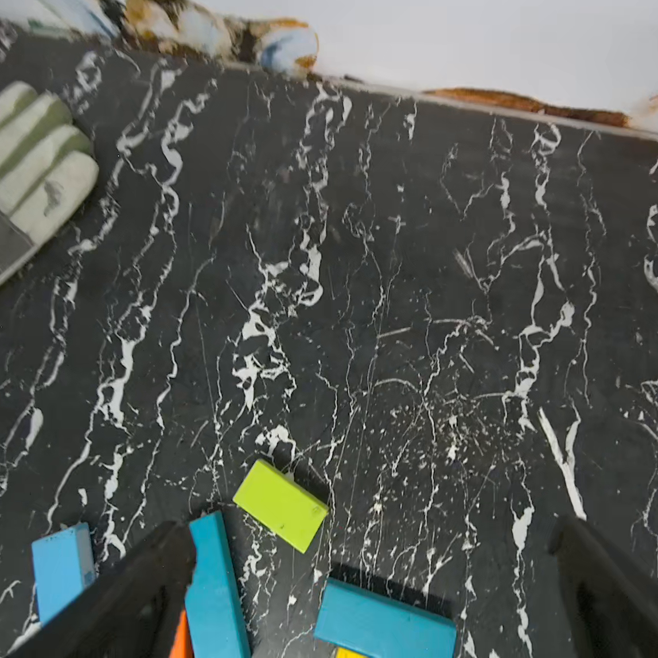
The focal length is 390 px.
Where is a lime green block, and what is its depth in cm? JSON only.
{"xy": [283, 506], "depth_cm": 26.6}
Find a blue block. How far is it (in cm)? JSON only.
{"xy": [61, 551], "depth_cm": 25.3}
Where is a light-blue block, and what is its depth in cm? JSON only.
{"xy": [366, 623], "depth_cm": 24.9}
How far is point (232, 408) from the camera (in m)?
0.295
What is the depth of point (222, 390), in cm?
29.8
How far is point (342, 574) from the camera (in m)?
0.269
